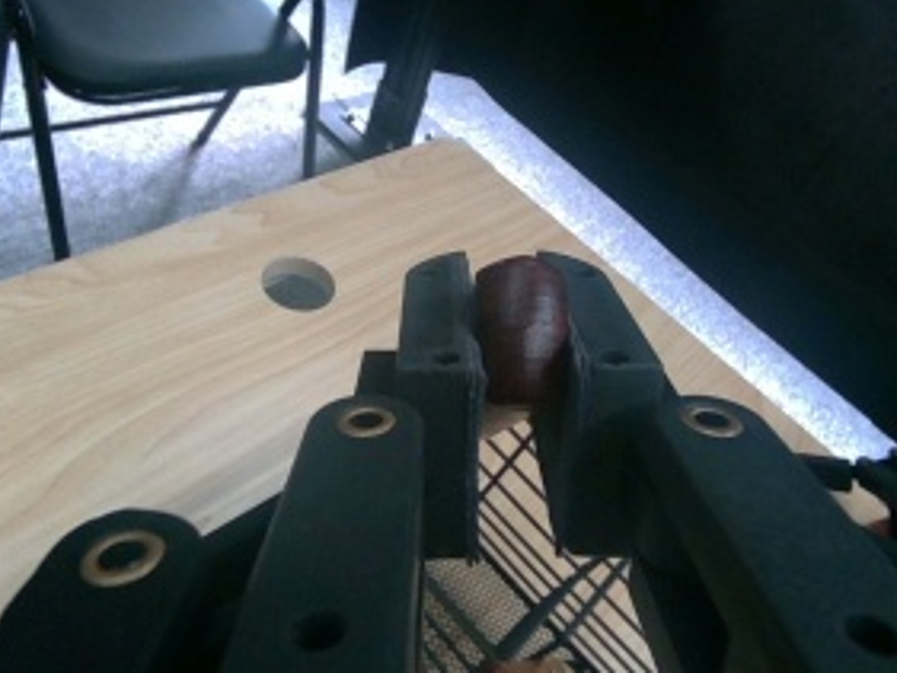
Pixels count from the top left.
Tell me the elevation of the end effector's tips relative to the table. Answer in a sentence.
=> The drop is 10.5 inches.
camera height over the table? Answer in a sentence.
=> The camera is at 13.6 inches.
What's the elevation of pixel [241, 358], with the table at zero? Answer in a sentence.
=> It's 0.0 inches up.
